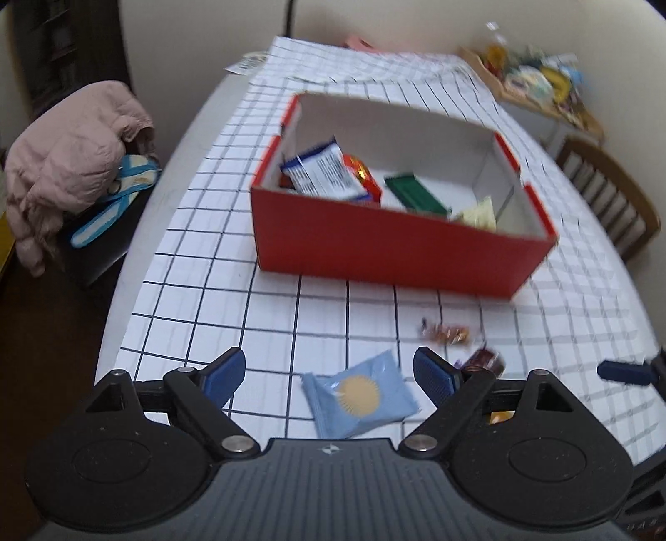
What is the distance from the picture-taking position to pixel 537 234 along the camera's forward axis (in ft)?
0.87

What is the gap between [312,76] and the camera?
2.122 feet

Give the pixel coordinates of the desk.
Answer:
[200,266]

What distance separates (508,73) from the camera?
31.20 inches

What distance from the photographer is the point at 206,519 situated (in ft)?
0.12

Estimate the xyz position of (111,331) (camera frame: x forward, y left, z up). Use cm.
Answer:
(25.6, 22.0, -5.5)

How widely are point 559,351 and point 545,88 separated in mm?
982

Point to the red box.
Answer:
[400, 254]

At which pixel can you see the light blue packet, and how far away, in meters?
[360,395], 0.232 meters

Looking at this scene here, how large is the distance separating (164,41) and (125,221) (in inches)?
27.64

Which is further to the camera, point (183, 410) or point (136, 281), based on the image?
point (136, 281)

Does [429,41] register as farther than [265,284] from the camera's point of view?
Yes

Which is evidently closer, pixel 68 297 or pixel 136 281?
pixel 136 281

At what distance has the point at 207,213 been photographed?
0.36 metres

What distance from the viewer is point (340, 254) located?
0.924ft

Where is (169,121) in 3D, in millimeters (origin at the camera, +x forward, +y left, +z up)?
(1043, 657, 640)

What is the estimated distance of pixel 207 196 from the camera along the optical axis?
37.7 cm

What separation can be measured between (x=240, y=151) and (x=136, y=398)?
44.6 centimetres

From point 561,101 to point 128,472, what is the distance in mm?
1478

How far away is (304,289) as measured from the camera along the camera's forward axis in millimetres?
306
